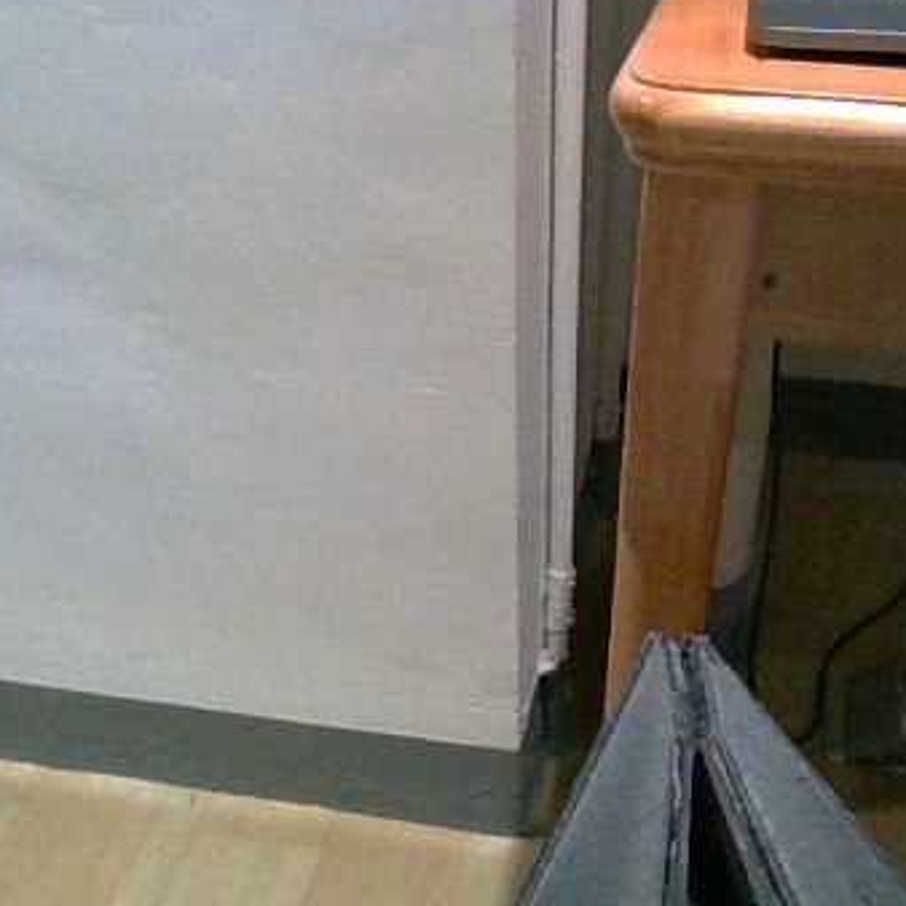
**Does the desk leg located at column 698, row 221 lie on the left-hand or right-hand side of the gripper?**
Right.

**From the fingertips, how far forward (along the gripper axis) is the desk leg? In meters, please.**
0.259 meters.

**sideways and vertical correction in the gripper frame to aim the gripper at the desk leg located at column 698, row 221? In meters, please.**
Right 0.031 meters, then down 0.040 meters.

